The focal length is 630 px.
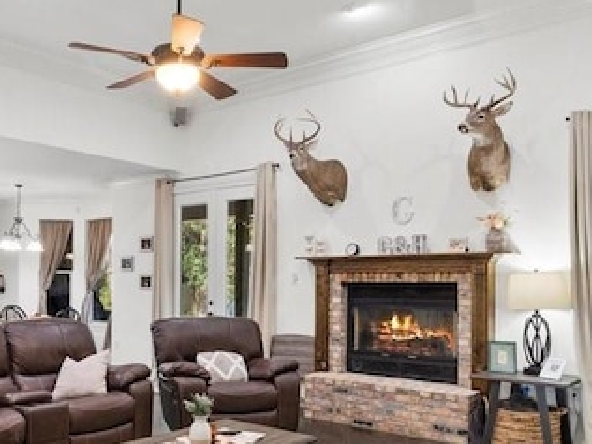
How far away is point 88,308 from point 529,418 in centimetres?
759

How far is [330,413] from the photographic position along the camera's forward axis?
602cm

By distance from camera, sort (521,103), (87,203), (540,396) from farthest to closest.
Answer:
(87,203) > (521,103) > (540,396)

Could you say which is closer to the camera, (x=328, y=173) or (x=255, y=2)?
(x=255, y=2)

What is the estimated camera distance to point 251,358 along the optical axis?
5.68 meters

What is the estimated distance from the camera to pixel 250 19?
5.81m

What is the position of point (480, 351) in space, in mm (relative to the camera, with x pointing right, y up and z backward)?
(1567, -1135, -5651)

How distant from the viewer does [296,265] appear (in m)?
7.01

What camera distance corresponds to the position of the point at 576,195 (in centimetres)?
541

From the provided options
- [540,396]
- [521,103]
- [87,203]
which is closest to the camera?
[540,396]

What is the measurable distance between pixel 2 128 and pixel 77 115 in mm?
939

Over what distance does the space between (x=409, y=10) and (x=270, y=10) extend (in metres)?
1.19

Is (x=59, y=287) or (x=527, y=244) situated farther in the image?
(x=59, y=287)

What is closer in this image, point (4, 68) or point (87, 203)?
point (4, 68)

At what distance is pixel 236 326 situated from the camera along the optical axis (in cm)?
578

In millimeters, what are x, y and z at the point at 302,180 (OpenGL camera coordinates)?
(42, 414, -6845)

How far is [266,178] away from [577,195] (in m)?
3.12

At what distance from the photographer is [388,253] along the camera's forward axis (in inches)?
246

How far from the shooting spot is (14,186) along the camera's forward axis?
9.58 m

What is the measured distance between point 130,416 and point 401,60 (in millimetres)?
4300

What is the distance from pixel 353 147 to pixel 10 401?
14.0 ft

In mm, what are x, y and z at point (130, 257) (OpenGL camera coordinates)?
(-2278, -489, -8449)

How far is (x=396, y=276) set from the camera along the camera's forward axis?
617 cm
